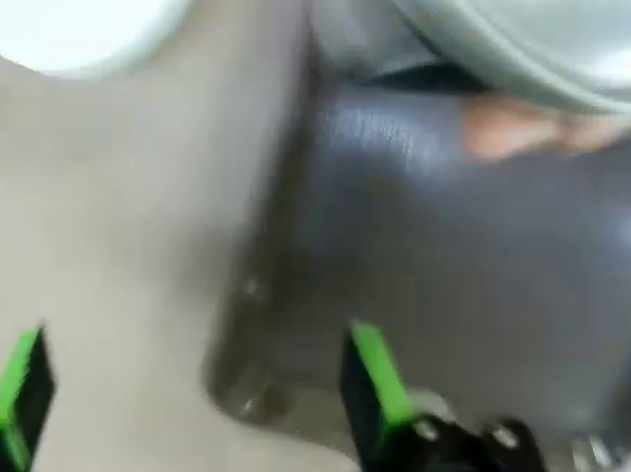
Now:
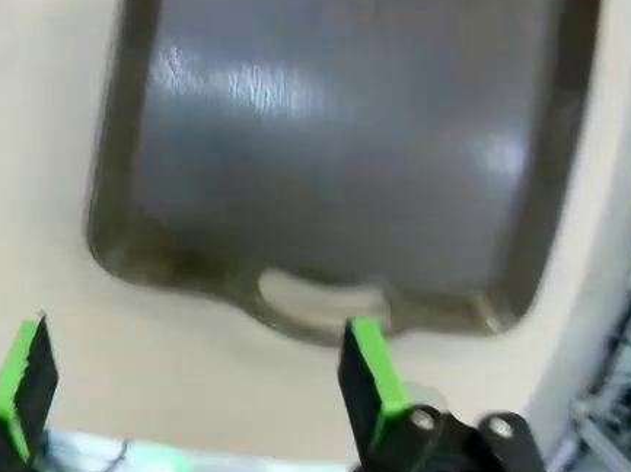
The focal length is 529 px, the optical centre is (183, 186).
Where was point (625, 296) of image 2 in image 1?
out of view
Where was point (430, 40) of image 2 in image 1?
[588, 196]
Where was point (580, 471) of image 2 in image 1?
out of view
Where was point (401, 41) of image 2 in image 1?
[558, 198]
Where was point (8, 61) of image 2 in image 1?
[138, 186]
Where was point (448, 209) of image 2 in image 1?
[575, 370]
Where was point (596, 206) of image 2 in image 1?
out of view
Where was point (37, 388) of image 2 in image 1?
on the gripper
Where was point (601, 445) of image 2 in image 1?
out of view
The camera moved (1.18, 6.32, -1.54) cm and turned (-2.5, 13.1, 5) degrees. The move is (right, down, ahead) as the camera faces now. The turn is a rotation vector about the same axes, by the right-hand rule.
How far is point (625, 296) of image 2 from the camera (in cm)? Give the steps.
In image 1: out of view, so can't triangulate
Depth by eye ≈ 130.3 cm
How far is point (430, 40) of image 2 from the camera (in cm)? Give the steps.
In image 1: (588, 196)
Lens distortion: too large to triangulate
Depth by eye ≈ 27.5 cm
